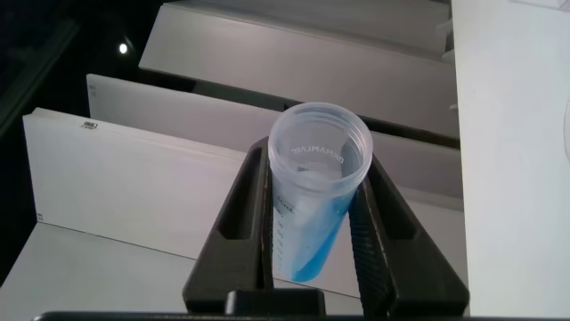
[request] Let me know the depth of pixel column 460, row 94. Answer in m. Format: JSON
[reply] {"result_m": 0.381}
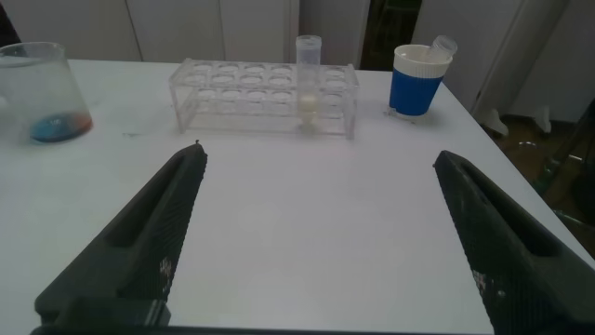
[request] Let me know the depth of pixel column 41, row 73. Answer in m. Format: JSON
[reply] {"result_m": 0.337}
